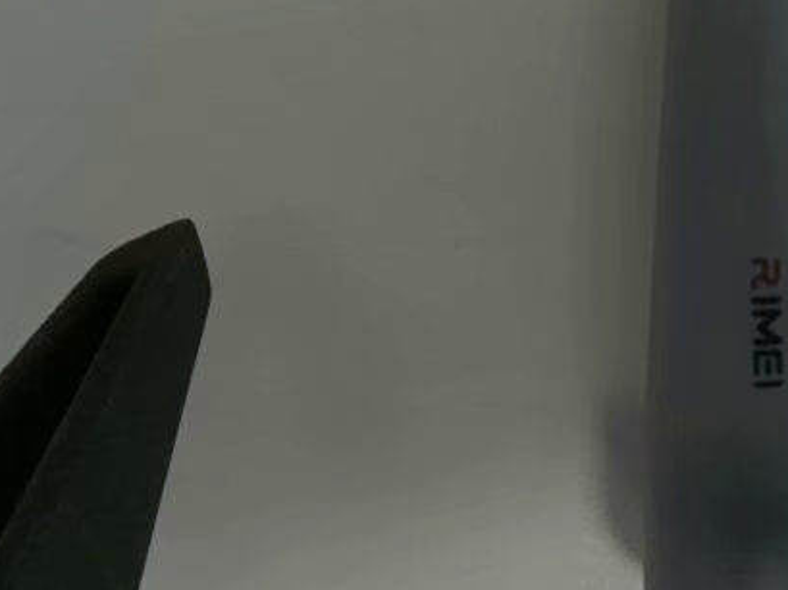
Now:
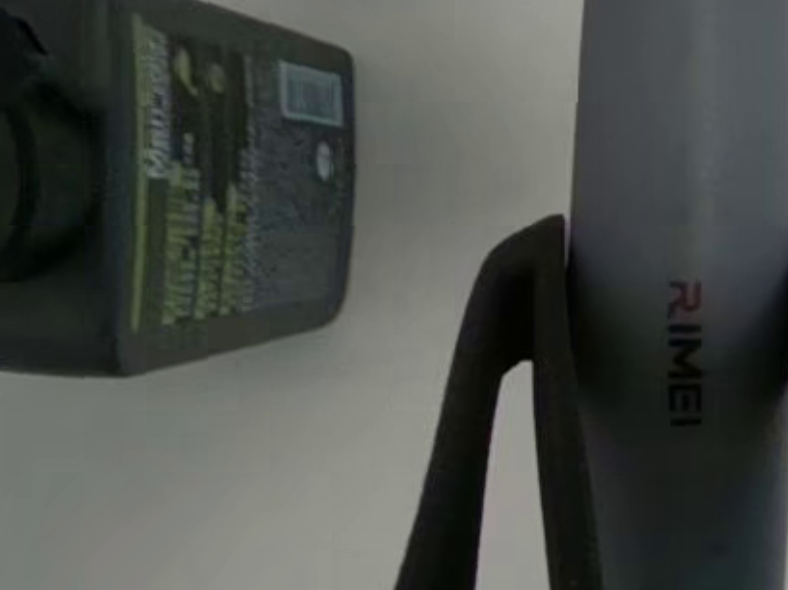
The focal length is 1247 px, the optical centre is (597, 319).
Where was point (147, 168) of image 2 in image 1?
out of view
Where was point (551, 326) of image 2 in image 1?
on the gripper
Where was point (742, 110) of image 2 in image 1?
moved
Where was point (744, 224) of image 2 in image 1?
moved
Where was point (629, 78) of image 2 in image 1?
moved
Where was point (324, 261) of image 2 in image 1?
out of view
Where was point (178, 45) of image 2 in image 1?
out of view
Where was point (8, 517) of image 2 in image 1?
out of view
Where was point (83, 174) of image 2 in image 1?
out of view
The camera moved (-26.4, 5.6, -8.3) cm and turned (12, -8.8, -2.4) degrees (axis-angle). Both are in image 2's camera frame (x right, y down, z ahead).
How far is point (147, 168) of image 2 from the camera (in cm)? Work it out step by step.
In image 1: out of view, so can't triangulate
Depth ≈ 19.1 cm
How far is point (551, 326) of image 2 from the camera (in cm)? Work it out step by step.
In image 1: it moves with the camera, so can't triangulate
Depth ≈ 10.8 cm
